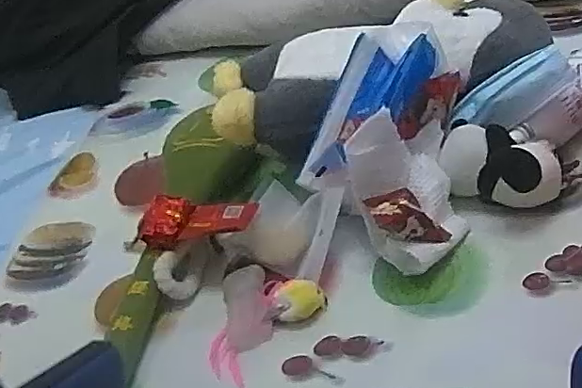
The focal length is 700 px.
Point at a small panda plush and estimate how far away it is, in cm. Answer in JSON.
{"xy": [496, 169], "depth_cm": 53.6}
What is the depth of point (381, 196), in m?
0.52
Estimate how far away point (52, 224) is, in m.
0.68
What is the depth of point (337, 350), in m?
0.47
